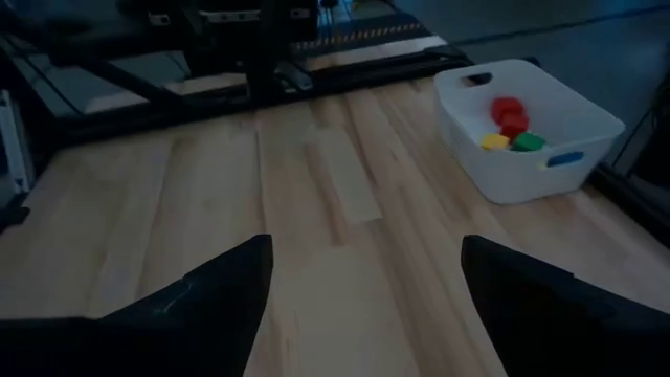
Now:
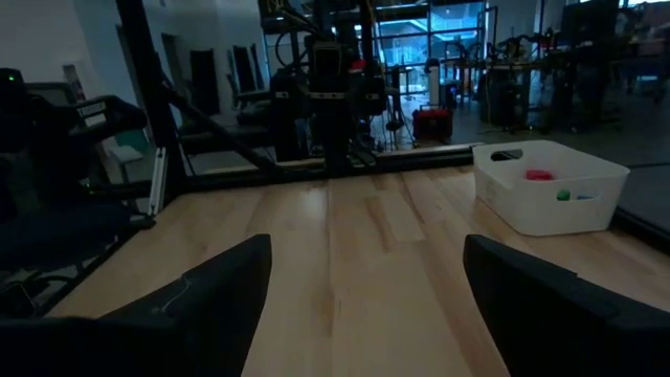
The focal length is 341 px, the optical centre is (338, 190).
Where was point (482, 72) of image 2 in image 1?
out of view
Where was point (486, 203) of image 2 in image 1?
[447, 149]
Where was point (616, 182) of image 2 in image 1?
[605, 144]
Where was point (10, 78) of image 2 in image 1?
out of view
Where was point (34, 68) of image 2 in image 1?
out of view
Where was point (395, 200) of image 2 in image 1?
[340, 146]
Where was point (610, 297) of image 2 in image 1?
on the gripper
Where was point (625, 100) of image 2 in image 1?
out of view
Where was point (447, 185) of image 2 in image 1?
[401, 117]
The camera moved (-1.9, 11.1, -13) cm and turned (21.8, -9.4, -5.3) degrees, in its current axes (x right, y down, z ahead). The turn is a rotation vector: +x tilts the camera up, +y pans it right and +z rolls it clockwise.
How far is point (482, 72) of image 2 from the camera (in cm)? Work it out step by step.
Match in image 1: out of view, so can't triangulate
Depth by eye ≈ 409.3 cm
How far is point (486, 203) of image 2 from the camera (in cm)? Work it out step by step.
Match in image 1: (447, 149)
Lens distortion: small
Without the rotation = (447, 149) rotated by (-21.8, 9.4, 5.3) degrees = (516, 297)
Shift in y = 297 - 203 = 94 px
Pixels from centre = 297 - 190 = 107 px
Depth = (focal length · move down - pixels from centre · move ahead) / shift = (341 · 11.1 - 107 · (-13)) / 94 = (3785.1 - (-1391)) / 94 = 5176.1 / 94 = 55.1 cm
